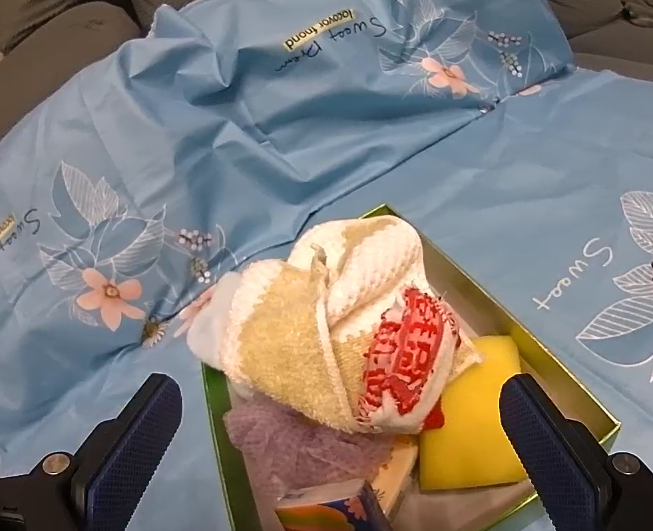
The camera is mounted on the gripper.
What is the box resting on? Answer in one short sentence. The box is resting on a blue floral cloth.
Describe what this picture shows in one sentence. Two black gripper fingers reach toward an open green-edged box holding rolled cloths, a purple mesh item, a yellow item and a small colorful carton, all set on blue floral fabric.
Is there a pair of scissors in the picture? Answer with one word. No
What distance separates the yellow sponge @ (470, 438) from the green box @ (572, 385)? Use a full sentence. The green box @ (572, 385) lies at a distance from the yellow sponge @ (470, 438) of about 62 millimetres.
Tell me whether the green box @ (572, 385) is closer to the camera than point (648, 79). yes
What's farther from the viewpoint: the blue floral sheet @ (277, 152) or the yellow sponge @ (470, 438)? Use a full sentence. Out of the blue floral sheet @ (277, 152) and the yellow sponge @ (470, 438), the one further from the camera is the blue floral sheet.
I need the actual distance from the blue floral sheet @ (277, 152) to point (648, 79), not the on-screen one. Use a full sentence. The segment joining the blue floral sheet @ (277, 152) and point (648, 79) has a length of 597 millimetres.
